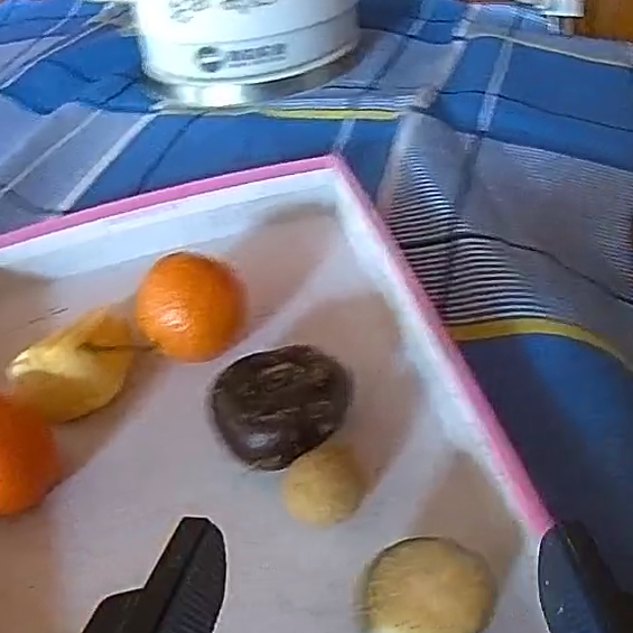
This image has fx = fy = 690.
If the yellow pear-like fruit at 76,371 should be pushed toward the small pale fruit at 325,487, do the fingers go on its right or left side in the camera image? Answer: Left.
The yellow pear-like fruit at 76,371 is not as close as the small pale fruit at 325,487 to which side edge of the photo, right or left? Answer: Right.
